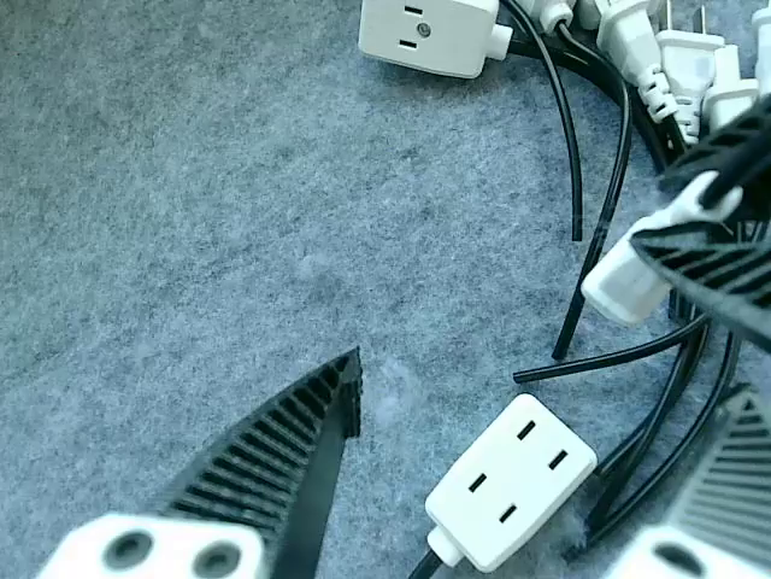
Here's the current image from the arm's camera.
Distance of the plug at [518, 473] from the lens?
roughly 6.3 in
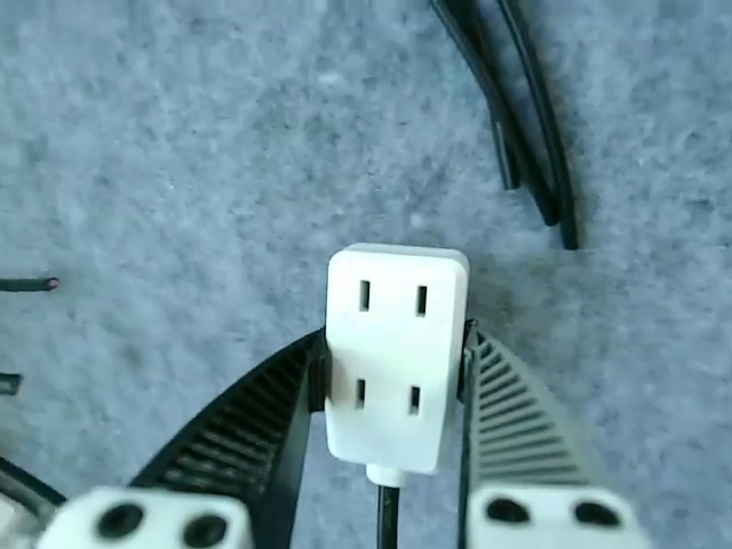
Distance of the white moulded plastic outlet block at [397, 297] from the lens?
roughly 4.6 in
